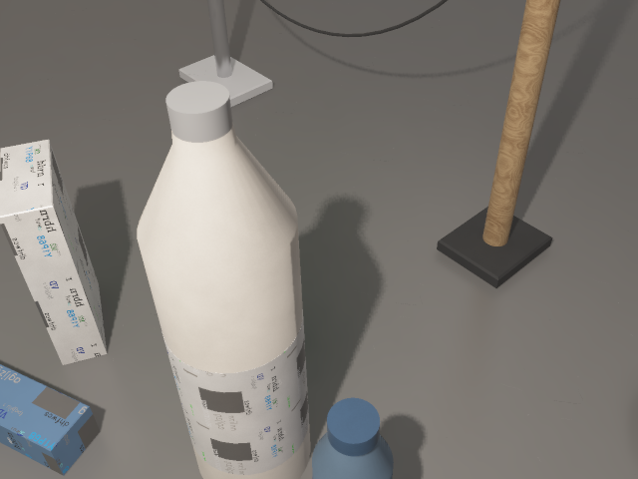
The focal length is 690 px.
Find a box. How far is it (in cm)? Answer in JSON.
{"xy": [51, 249], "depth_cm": 51.7}
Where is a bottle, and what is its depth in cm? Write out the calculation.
Position in the image: (228, 293)
Edges: (149, 285), (300, 276)
Size in pixels = sqrt((300 - 149)^2 + (285 - 276)^2) = 151 px
Real size: about 8.3 cm
Distance = focal length * real size / size in pixels = 690 * 8.3 / 151 = 37.9 cm
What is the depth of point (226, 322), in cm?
37.0
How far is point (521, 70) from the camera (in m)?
0.553
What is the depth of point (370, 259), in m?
0.689
